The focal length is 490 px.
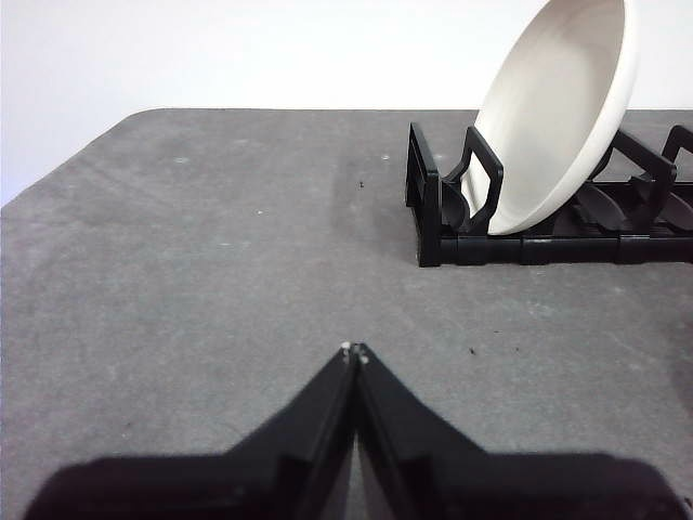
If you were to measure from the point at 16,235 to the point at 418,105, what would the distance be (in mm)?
542

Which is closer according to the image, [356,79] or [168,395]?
[168,395]

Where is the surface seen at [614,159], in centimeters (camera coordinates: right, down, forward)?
(28.9, -11.2, 55.0)

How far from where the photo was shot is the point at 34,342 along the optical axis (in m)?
0.31

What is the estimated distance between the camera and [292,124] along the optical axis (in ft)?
2.24

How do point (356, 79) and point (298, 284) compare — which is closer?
point (298, 284)

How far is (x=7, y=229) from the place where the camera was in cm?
43.4

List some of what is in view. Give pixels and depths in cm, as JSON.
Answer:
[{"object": "cream-white plate", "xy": [557, 113], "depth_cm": 39.1}, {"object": "plate rack", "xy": [543, 233], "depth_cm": 38.7}]

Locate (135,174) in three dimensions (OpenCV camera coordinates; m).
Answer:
(-0.236, -0.093, 0.534)

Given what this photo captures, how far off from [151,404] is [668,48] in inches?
31.29

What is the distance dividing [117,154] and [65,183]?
86mm

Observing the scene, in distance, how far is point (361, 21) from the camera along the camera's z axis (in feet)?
2.22

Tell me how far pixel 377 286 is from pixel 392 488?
0.29 metres

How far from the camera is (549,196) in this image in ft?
1.07

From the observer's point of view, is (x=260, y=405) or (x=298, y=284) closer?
(x=260, y=405)

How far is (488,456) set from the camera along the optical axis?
57 millimetres

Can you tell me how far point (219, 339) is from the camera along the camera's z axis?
0.32m

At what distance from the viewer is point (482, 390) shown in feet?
0.92
